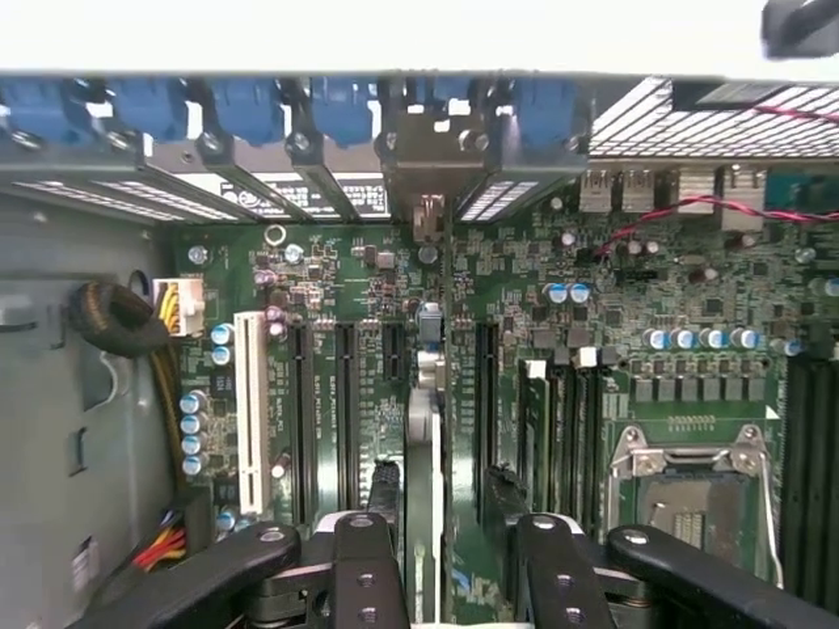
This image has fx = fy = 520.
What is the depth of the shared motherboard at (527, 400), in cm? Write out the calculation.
Real span ≈ 27.3 cm
Opposite edges: (185, 442), (787, 369)
Span in the image = sqrt((787 - 185)^2 + (442 - 369)^2) = 606 px
Distance = focal length * real span / span in the image = 520 * 27.3 / 606 = 23.4 cm
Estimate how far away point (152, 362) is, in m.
0.216
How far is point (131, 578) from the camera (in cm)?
17.9
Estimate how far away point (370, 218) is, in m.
0.216
